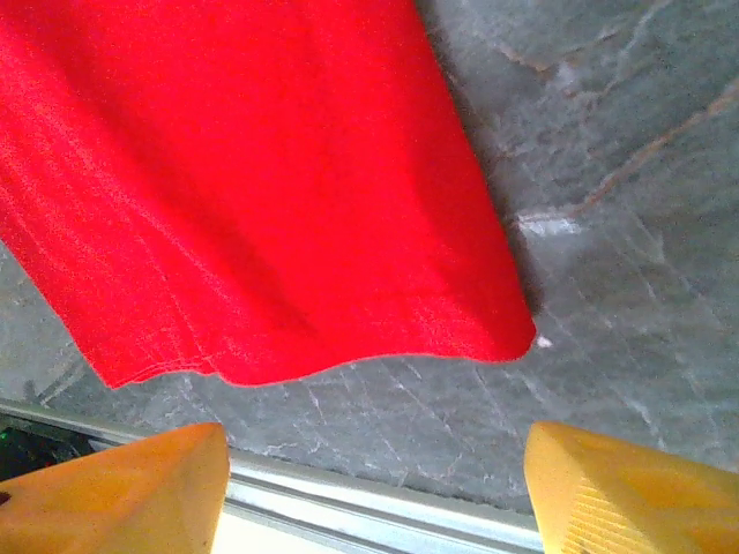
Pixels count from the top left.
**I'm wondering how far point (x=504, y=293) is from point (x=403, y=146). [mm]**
41 millimeters

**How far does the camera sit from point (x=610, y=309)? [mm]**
103 millimeters

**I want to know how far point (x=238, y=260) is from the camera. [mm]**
138 millimeters

